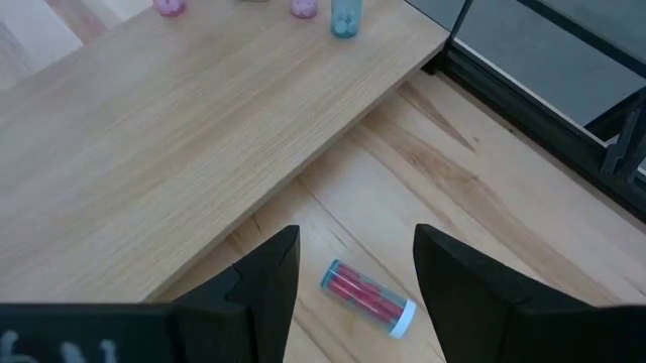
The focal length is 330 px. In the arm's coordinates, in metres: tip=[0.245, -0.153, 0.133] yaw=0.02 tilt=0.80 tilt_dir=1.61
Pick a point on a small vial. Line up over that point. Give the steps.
Small vial: at (382, 306)
Spot straight below the gripper: (346, 289)
Offset right in the image ≈ 0.023 m
Offset up in the image ≈ -0.010 m
Image right, in the arm's axes = (cos(yaw), sin(yaw)) = (cos(0.02), sin(0.02)) = (1.000, 0.020)
Image up, in the arm's axes = (-sin(yaw), cos(yaw)) = (-0.020, 1.000)
Move = offset right · image right + offset up · image up = 0.023 · (1.000, 0.020) + (-0.010) · (-0.020, 1.000) = (0.023, -0.010) m
Target = tip + move = (0.245, -0.153) + (0.023, -0.010) = (0.268, -0.163) m
Length of the move = √(0.023² + (-0.010)²) = 0.025 m
Lined up before moving (within 0.02 m)? 0.025 ≥ 0.02, so no
